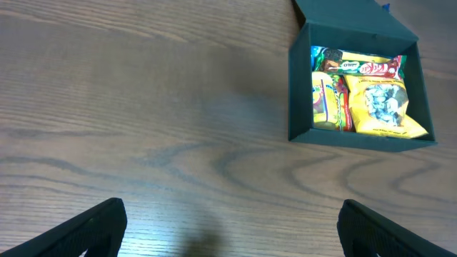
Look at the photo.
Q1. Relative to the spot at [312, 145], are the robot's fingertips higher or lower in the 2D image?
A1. Lower.

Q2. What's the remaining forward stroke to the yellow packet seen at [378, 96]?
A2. 11.2 inches.

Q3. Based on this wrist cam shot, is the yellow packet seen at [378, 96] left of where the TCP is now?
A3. No.

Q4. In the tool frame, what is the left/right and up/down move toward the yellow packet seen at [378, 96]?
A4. 9.4 inches right / 1.7 inches down.

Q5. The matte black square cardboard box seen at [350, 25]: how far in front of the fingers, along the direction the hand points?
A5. 14.0 inches.

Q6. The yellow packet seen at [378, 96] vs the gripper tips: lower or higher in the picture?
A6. Higher.

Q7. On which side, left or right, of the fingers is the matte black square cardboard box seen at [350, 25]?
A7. Right.

